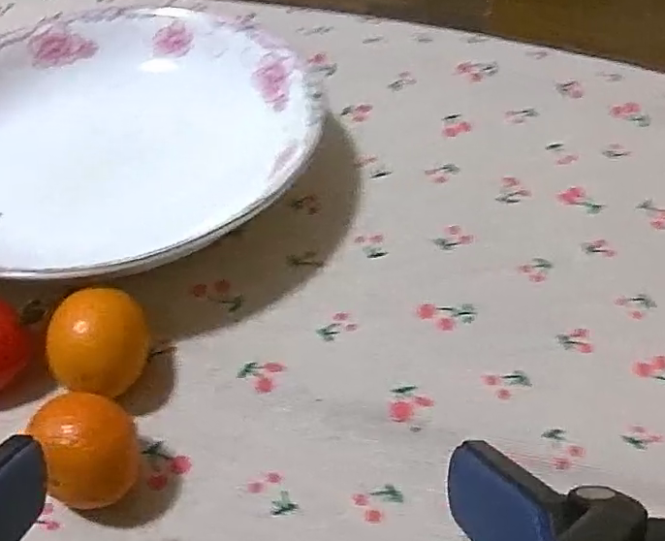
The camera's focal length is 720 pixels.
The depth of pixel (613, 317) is 9.9 inches.
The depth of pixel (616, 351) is 9.4 inches.
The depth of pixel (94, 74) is 12.9 inches.
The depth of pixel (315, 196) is 11.4 inches.
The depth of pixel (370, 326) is 9.7 inches.
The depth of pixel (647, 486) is 8.0 inches.
